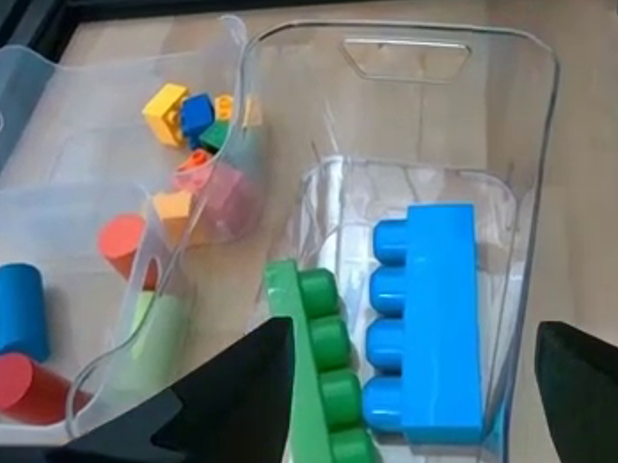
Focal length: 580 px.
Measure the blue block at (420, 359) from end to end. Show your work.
True size ~ 13.0 cm
Edges: (413, 207), (424, 443)
Size in pixels = sqrt((424 - 413)**2 + (443 - 207)**2) = 236 px
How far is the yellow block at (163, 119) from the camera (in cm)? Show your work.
True size ~ 4.3 cm
Edges: (162, 142), (166, 83)
Size in pixels = sqrt((166 - 162)**2 + (142 - 83)**2) = 59 px
Depth = focal length * true size / size in pixels = 580 * 4.3 / 59 = 42.3 cm
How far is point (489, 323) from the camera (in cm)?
32.7
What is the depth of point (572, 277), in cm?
33.5
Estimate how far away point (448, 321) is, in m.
0.294
